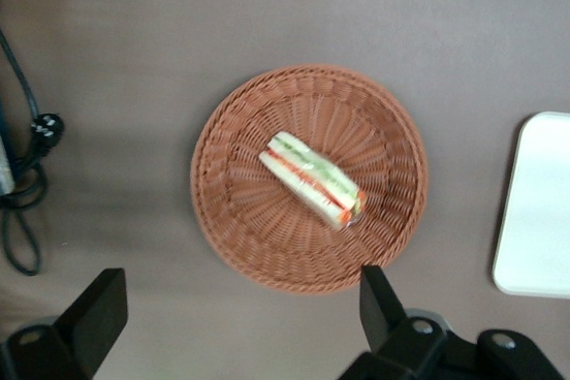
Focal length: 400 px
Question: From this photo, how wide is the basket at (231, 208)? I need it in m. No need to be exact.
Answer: 0.29 m

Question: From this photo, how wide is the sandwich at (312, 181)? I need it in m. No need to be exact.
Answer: 0.05 m

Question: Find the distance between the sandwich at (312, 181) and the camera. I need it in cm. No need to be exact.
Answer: 45 cm

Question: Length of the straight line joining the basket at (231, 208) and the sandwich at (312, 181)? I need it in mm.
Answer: 141 mm

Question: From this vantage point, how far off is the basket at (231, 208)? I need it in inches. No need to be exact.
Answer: 21 in

